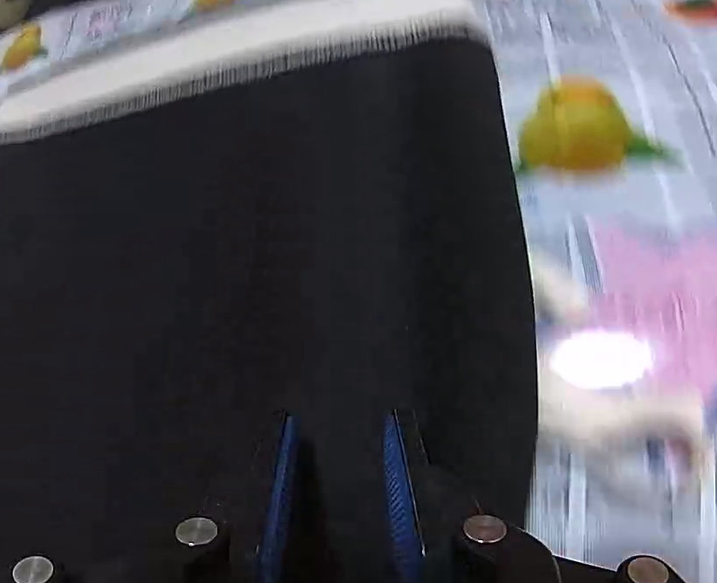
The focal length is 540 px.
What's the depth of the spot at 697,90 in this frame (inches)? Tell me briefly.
The depth of the spot at 697,90 is 8.6 inches.
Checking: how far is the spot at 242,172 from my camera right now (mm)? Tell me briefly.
The spot at 242,172 is at a depth of 183 millimeters.
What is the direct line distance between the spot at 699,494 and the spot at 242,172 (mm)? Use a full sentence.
A straight line from the spot at 699,494 to the spot at 242,172 would be 183 millimeters long.
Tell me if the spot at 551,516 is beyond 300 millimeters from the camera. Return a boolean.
false
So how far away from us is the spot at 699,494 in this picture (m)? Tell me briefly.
The spot at 699,494 sits 0.128 meters from the camera.
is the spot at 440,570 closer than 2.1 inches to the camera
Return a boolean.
false
